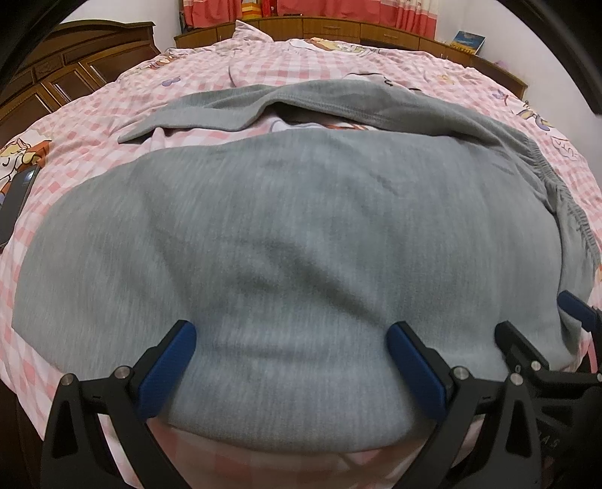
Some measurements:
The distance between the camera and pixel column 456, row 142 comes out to 5.4in.
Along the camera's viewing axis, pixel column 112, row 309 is 3.7in out.
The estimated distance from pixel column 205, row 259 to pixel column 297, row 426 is 3.3in.
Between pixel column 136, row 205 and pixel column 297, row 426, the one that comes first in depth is pixel column 297, row 426.
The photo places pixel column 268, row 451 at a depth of 2.9in.
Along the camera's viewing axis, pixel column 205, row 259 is 4.0in out.
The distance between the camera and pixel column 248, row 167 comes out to 4.8in.
